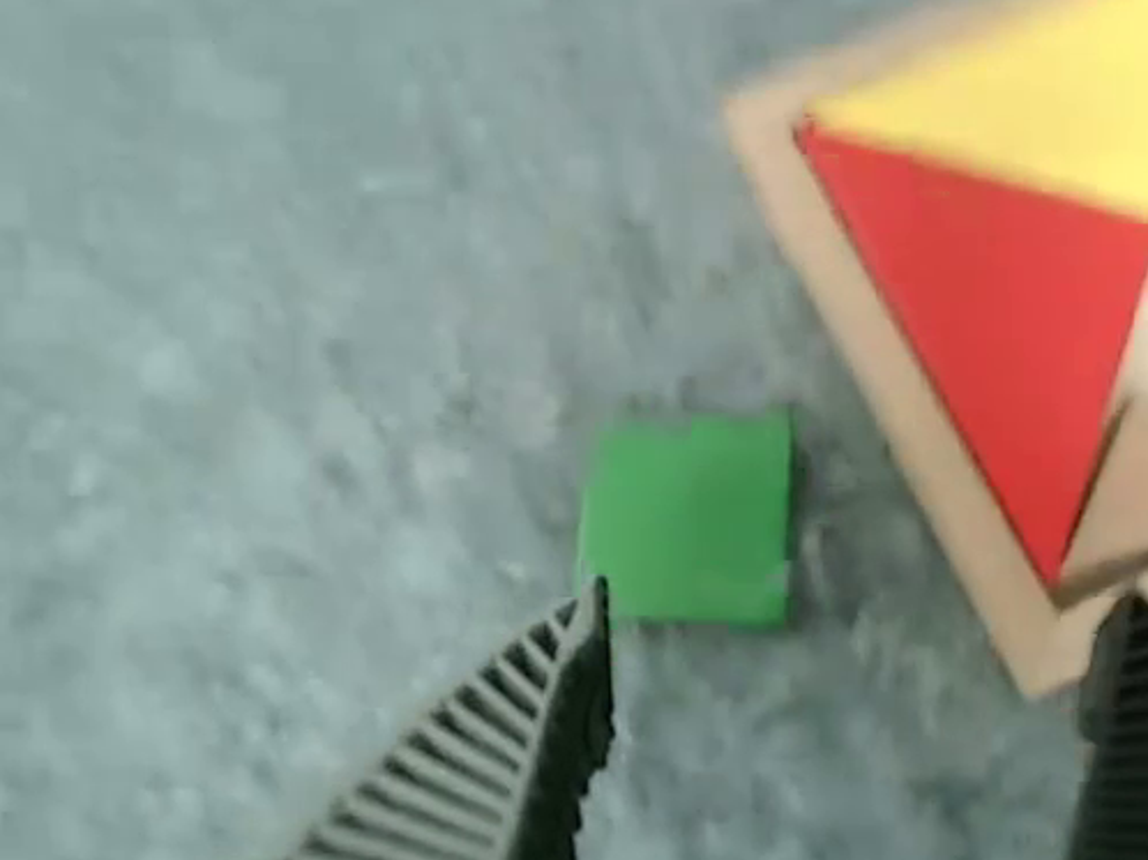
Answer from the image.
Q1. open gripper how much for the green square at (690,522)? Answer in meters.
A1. My estimate is 0.034 meters.

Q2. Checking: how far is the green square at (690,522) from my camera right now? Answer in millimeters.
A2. I'd estimate 163 millimeters.

